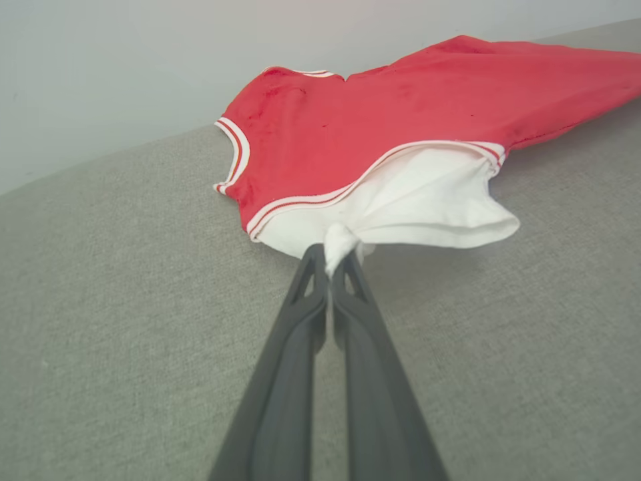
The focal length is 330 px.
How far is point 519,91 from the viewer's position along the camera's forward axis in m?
0.278

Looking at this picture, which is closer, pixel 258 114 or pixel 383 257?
pixel 383 257

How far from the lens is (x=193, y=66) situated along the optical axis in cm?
47.6

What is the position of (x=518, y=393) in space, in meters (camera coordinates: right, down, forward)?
(0.093, 0.073, 0.148)

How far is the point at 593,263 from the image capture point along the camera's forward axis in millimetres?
179

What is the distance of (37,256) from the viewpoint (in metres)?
0.266

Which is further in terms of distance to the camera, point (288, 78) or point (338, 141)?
point (288, 78)

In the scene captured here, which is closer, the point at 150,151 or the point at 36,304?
the point at 36,304

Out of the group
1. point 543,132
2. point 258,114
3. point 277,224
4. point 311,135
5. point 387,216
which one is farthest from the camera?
point 258,114

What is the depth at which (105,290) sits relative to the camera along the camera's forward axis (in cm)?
22.7

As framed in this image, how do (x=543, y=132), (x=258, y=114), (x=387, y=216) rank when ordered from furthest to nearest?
(x=258, y=114)
(x=543, y=132)
(x=387, y=216)

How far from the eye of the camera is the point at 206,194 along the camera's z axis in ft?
0.907

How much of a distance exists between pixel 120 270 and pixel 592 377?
0.289 metres

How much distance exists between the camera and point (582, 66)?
0.943 ft

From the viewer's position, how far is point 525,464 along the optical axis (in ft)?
0.439

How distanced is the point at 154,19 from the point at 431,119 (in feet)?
1.306

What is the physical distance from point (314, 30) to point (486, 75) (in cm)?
28.6

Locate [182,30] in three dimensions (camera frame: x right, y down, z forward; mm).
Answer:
(-189, -288, 442)

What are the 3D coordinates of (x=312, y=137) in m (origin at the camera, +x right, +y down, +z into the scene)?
(-0.007, -0.092, 0.291)

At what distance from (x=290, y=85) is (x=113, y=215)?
230 millimetres

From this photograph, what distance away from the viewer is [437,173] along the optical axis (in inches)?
6.24

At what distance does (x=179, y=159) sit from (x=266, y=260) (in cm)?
18.3

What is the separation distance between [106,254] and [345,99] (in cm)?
26.0
